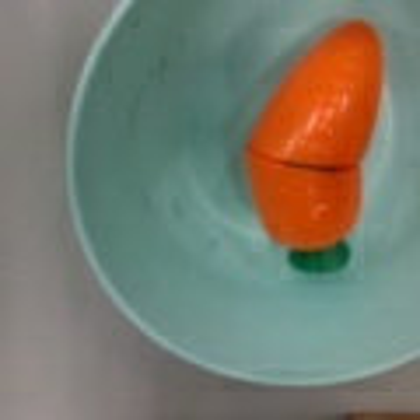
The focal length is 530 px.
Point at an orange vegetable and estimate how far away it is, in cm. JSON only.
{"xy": [306, 148], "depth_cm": 14.9}
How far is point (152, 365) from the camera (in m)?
0.218
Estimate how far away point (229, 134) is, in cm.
18.0
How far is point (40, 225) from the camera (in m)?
0.194
